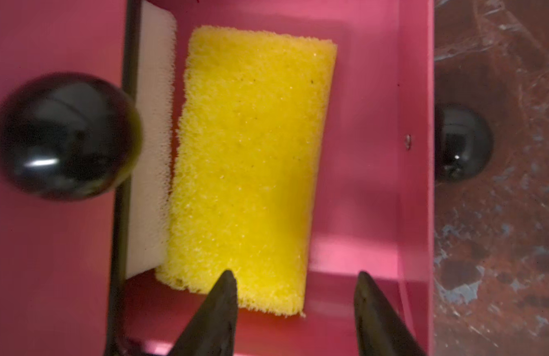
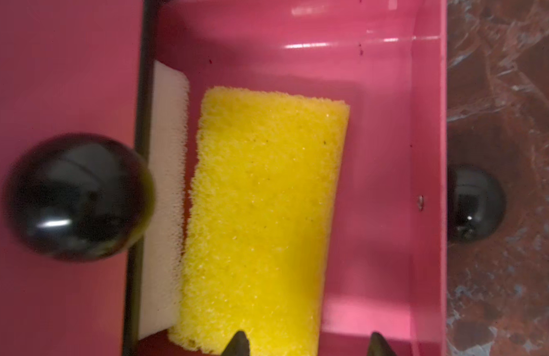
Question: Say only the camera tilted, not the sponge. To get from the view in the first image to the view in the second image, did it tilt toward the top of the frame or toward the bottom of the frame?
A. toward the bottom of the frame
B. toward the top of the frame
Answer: B

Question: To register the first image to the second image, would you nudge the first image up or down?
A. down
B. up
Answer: A

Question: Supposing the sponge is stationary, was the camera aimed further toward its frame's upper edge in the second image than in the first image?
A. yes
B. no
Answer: A

